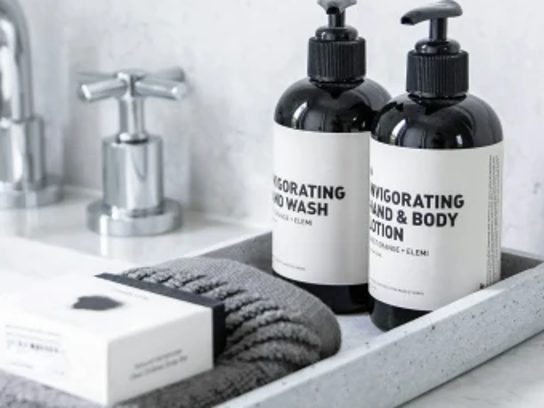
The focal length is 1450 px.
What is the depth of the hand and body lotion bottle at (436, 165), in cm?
72.5
